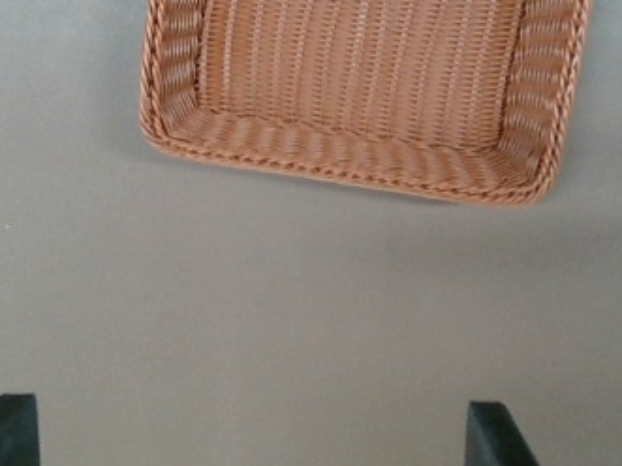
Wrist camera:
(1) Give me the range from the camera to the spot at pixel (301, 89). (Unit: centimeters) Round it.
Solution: 57 centimeters
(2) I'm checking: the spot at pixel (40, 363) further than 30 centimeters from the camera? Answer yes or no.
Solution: Yes
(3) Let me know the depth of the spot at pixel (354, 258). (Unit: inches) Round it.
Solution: 24 inches
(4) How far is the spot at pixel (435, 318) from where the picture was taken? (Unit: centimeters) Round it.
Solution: 62 centimeters
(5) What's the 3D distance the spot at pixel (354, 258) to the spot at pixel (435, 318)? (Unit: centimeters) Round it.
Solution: 9 centimeters
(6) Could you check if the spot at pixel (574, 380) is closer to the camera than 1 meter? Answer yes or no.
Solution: Yes
